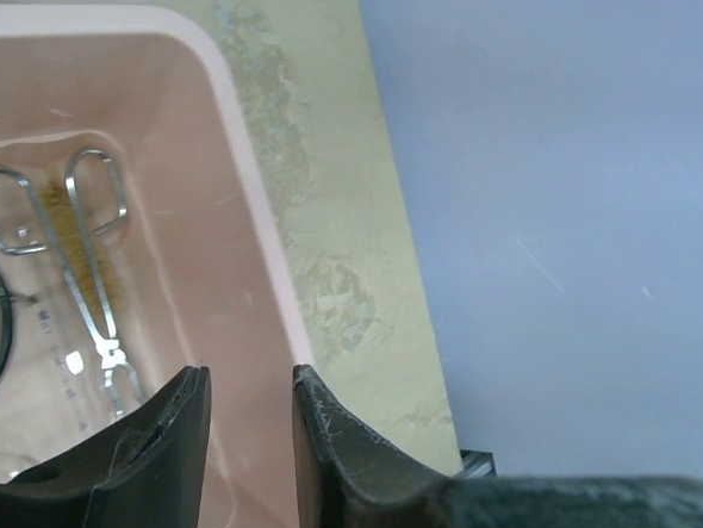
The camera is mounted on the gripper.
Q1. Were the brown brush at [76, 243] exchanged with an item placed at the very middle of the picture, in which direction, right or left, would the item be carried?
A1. Left.

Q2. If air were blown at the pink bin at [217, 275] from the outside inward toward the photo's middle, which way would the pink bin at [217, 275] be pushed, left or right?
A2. Right.

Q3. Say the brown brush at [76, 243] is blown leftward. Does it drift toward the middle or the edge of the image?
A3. The edge.

